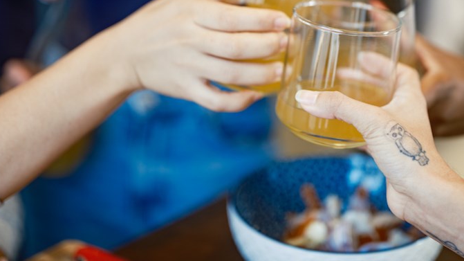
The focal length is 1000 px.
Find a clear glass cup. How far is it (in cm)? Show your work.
Location: (338, 64)
Edge pixels: (305, 139), (364, 3)
Apparent size = √((364 - 305)² + (139 - 3)²) = 148 px
Actual size ≈ 9.4 cm
Depth = focal length · actual size / apparent size = 1000 · 9.4 / 148 = 63.5 cm
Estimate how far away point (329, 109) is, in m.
0.58
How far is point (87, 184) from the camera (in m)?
0.99
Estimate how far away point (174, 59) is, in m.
0.65
